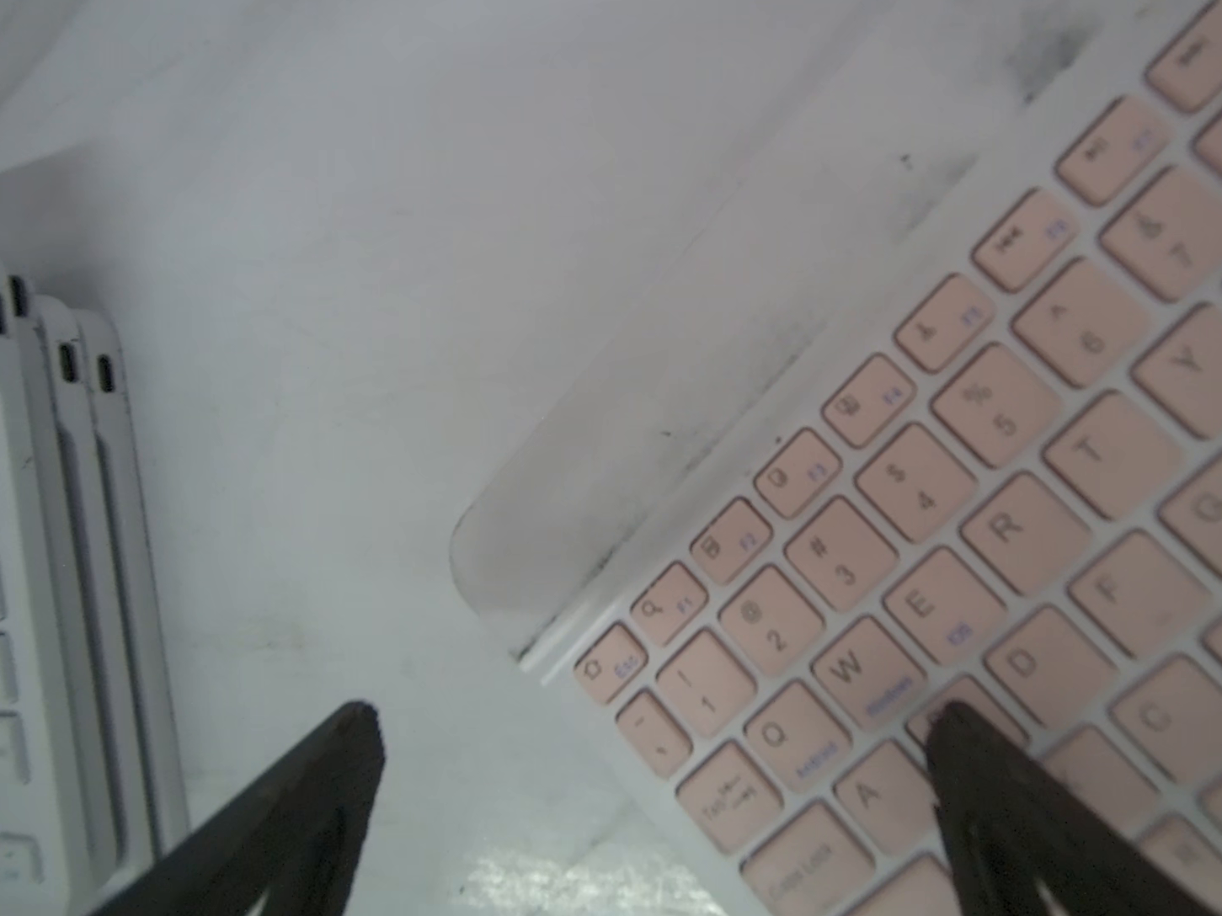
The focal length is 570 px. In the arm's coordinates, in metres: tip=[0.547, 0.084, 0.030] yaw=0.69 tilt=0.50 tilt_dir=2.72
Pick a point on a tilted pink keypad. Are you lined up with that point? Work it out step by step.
Tilted pink keypad: pixel (1086, 458)
Going straight down, the gripper lands at: (673, 695)
Error right in the image ≈ 0.067 m
Error up in the image ≈ 0.046 m
Image right, in the arm's axes = (cos(yaw), sin(yaw)) = (cos(0.69), sin(0.69)) = (0.771, 0.637)
Image up, in the arm's axes = (-sin(yaw), cos(yaw)) = (-0.637, 0.771)
Move = error right · image right + error up · image up = 0.067 · (0.771, 0.637) + 0.046 · (-0.637, 0.771) = (0.022, 0.078) m
Goal = tip + move = (0.547, 0.084) + (0.022, 0.078) = (0.569, 0.162) m
Length of the move = √(0.022² + 0.078²) = 0.081 m
Lined up (within 0.02 m)? 0.081 ≥ 0.02, so no
